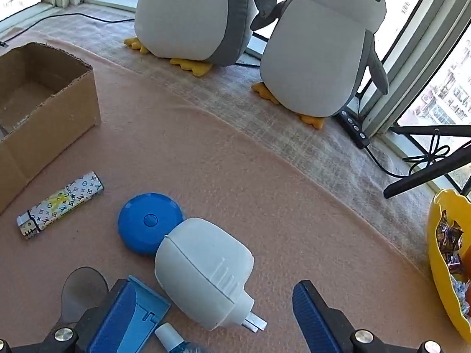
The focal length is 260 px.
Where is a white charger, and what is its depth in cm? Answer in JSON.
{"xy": [203, 268], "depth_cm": 13.8}
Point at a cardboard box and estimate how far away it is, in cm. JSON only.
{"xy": [36, 91], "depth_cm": 23.8}
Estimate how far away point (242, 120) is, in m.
0.276
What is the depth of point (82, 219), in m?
0.189
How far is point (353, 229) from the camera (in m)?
0.234
